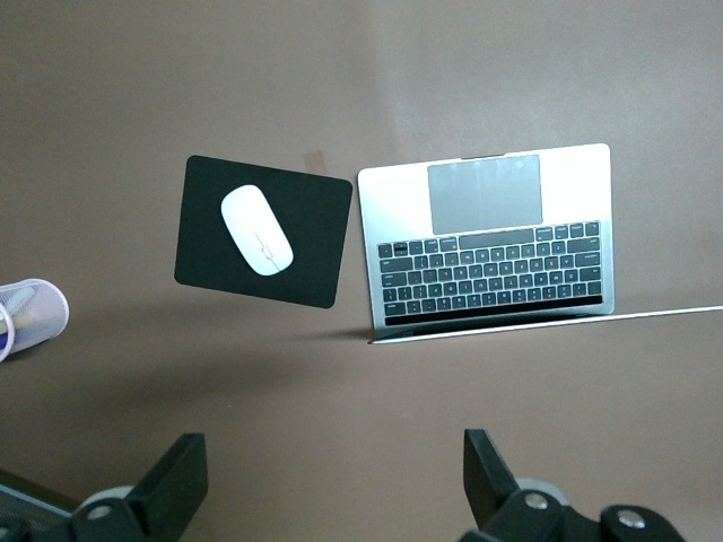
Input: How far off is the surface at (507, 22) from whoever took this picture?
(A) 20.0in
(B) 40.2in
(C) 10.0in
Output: A
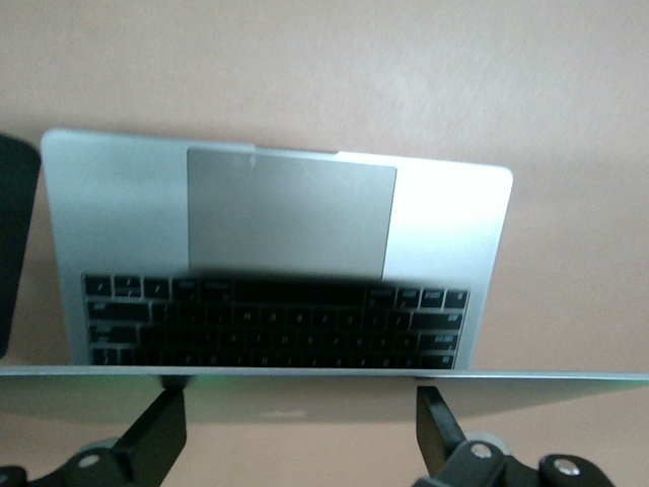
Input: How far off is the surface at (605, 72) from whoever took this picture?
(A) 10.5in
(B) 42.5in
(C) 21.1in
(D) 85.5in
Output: A
